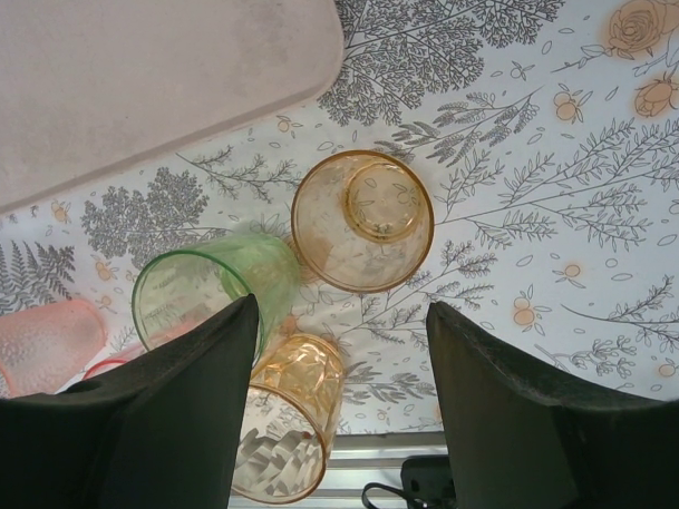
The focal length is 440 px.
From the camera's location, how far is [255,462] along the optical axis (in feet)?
0.96

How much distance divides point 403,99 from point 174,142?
165 mm

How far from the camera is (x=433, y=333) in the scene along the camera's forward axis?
139 mm

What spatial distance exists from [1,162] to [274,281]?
27.3 cm

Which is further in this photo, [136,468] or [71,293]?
[71,293]

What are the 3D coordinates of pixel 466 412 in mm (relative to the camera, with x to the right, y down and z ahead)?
(29, 37, 100)

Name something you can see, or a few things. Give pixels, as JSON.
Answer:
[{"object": "green glass", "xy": [200, 293]}, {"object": "faceted orange glass", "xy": [289, 427]}]

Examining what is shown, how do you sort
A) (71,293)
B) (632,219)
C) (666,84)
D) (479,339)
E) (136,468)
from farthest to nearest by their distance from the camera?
(71,293) > (632,219) > (666,84) > (479,339) > (136,468)

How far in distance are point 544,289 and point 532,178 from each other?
2.84 inches

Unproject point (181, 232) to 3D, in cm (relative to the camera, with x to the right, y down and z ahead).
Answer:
(-12.2, -1.7, 33.9)

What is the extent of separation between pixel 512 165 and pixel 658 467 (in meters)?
0.25

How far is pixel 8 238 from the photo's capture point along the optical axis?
1.265 feet

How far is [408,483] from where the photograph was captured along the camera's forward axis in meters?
0.34

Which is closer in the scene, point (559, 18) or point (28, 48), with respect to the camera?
point (559, 18)

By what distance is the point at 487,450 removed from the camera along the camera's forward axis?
0.281 ft

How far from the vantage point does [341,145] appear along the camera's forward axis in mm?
289

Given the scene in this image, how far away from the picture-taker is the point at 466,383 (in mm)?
100

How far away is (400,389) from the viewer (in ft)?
1.08
